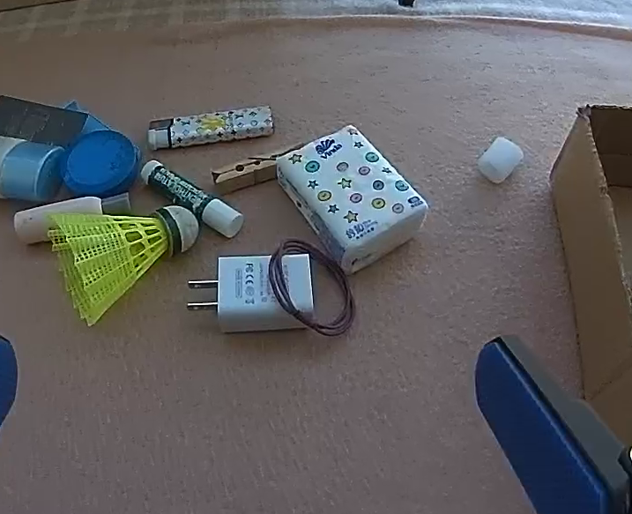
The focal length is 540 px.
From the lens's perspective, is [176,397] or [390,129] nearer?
[176,397]

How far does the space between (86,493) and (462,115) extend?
0.320 meters

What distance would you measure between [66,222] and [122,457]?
11.6cm

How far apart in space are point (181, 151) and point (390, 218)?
0.144 m

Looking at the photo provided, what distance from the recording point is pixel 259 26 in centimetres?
40.3

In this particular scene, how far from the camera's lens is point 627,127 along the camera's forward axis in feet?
0.929

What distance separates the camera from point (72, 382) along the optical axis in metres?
0.253

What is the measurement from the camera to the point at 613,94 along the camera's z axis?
1.228 ft

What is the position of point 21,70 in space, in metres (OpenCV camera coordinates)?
(-0.240, -0.149, 0.379)

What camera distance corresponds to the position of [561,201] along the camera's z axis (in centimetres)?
30.2

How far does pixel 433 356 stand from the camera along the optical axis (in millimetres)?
268

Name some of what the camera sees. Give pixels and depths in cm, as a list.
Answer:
- pink-covered bench [242, 495]: 23.0 cm

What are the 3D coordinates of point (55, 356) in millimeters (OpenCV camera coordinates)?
(-133, 56, 259)

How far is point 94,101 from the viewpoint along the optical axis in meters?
0.358

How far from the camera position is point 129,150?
1.028 feet

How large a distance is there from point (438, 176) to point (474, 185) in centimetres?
2.3

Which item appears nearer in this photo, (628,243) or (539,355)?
(539,355)
